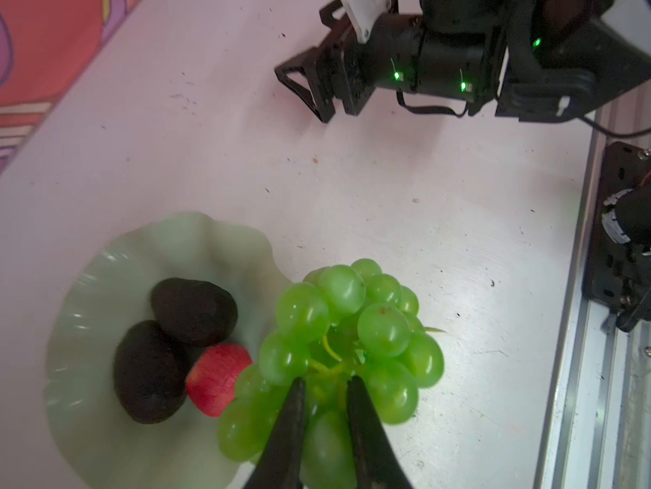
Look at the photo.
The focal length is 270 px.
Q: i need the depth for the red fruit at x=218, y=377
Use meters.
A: 0.234
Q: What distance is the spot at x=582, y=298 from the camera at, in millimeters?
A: 306
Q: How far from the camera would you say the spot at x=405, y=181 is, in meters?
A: 0.344
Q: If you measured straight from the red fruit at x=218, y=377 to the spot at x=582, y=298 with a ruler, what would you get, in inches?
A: 15.2
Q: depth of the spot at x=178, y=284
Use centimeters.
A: 26.4
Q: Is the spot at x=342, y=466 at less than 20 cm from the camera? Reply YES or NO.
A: YES
